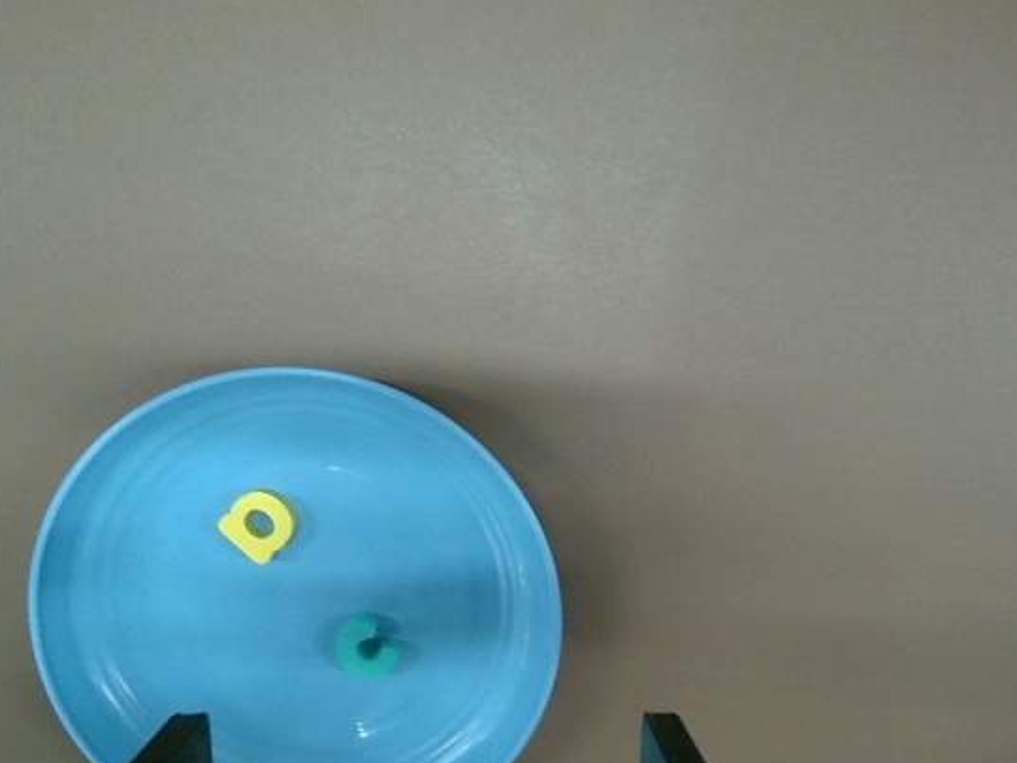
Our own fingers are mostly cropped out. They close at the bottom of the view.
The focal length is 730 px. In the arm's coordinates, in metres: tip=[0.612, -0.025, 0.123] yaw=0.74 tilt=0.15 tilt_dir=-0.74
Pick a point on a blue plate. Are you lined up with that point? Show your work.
Blue plate: pixel (157, 622)
Going straight down, the gripper lands at: (443, 538)
Offset right in the image ≈ -0.114 m
Offset up in the image ≈ -0.033 m
Image right, in the arm's axes = (cos(yaw), sin(yaw)) = (cos(0.74), sin(0.74)) = (0.738, 0.674)
Image up, in the arm's axes = (-sin(yaw), cos(yaw)) = (-0.674, 0.738)
Move = offset right × image right + offset up × image up = -0.114 × (0.738, 0.674) + (-0.033) × (-0.674, 0.738) = (-0.062, -0.101) m
Goal = tip + move = (0.612, -0.025) + (-0.062, -0.101) = (0.550, -0.126) m
Length of the move = √((-0.062)² + (-0.101)²) = 0.119 m
Lined up (within 0.02 m)? 0.119 ≥ 0.02, so no
